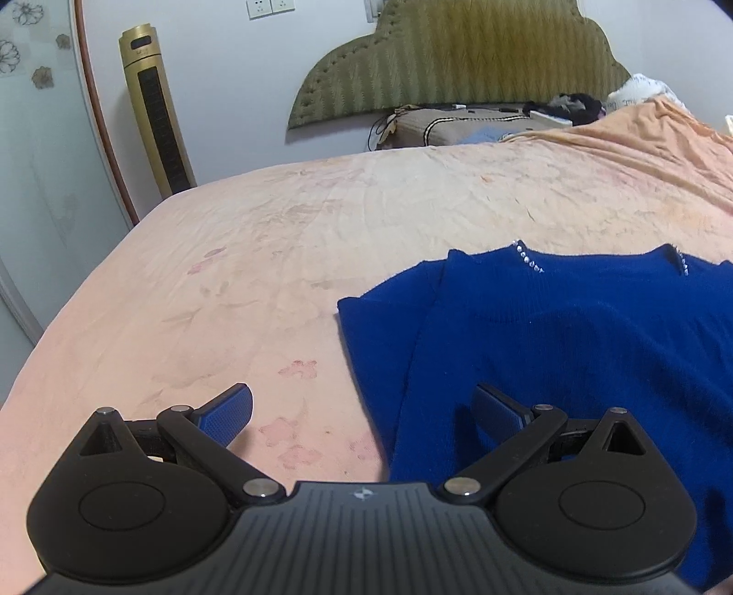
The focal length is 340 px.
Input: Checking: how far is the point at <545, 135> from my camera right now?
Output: 55.2 centimeters
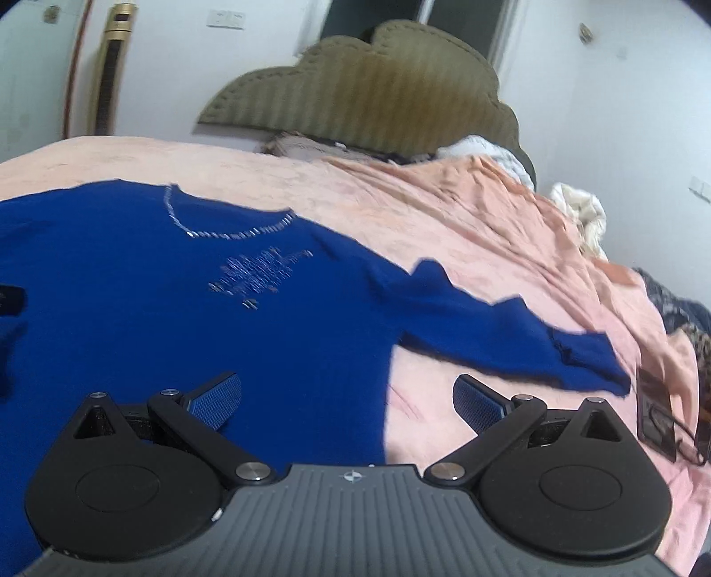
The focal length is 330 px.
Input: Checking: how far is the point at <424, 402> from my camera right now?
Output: 20.8 centimeters
